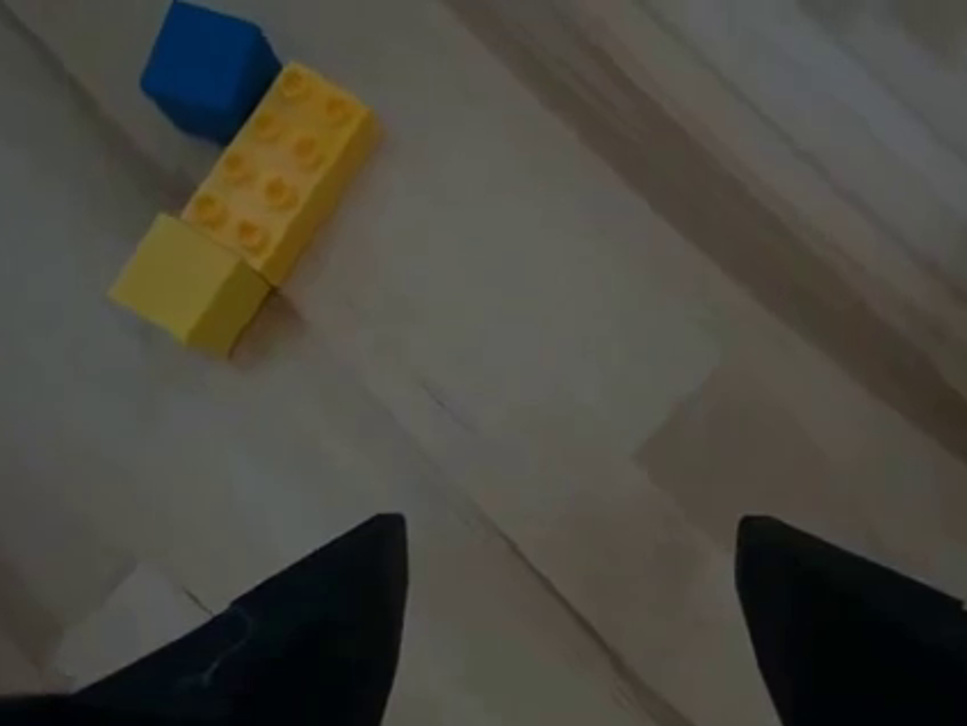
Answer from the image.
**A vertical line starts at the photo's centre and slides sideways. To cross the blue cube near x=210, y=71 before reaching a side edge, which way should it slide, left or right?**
left

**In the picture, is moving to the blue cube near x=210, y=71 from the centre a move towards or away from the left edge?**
towards

